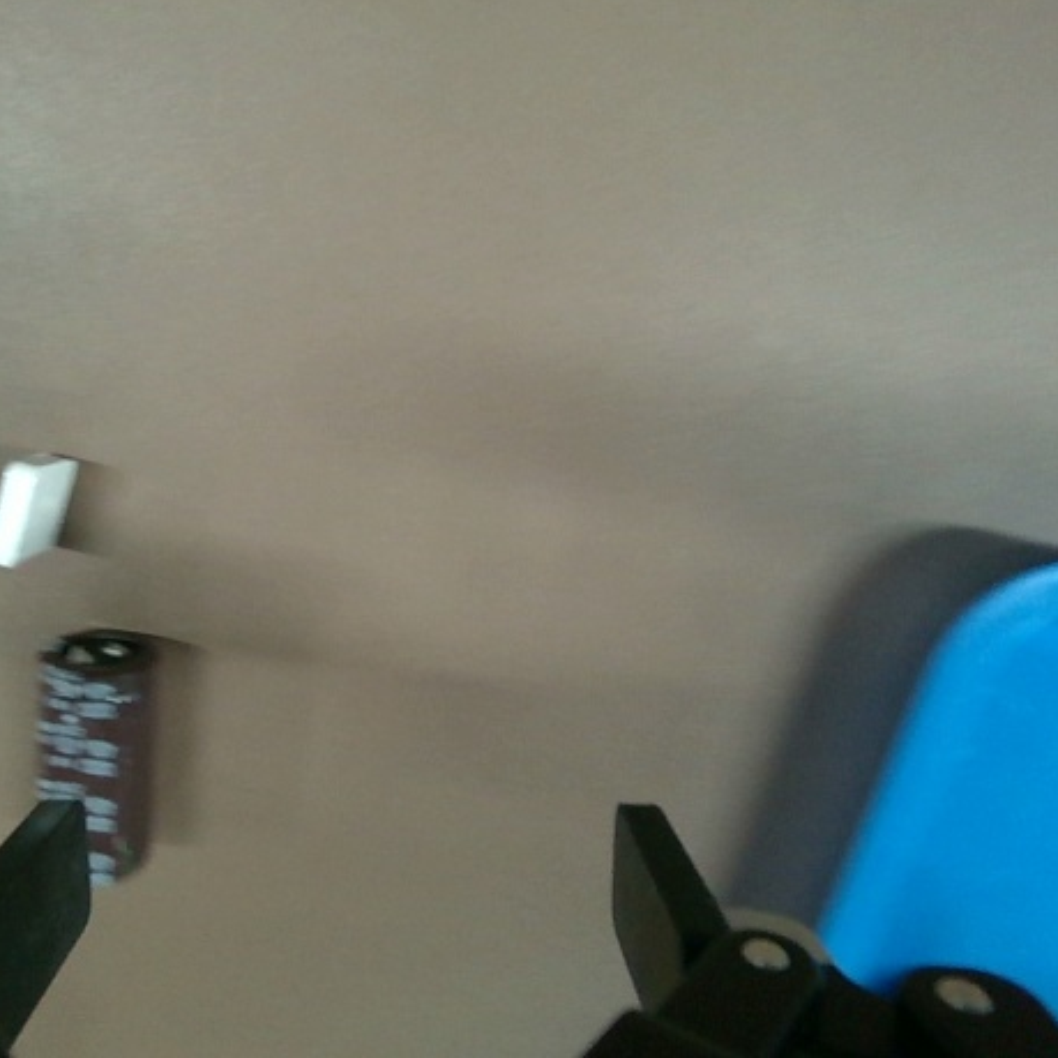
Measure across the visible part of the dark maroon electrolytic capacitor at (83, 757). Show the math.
Real size ≈ 2.8 cm
Endpoints: (39, 756), (152, 759)
Apparent size = √((152 - 39)² + (759 - 756)²) = 113 px
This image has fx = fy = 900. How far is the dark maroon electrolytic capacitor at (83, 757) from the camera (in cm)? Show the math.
Distance from the camera = focal length · real size / apparent size = 900 · 2.8 / 113 = 22.3 cm
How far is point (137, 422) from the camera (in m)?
0.232
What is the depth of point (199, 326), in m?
0.226
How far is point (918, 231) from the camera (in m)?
0.223
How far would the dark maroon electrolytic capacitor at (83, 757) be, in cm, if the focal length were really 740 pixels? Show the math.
Distance from the camera = focal length · real size / apparent size = 740 · 2.8 / 113 = 18.3 cm
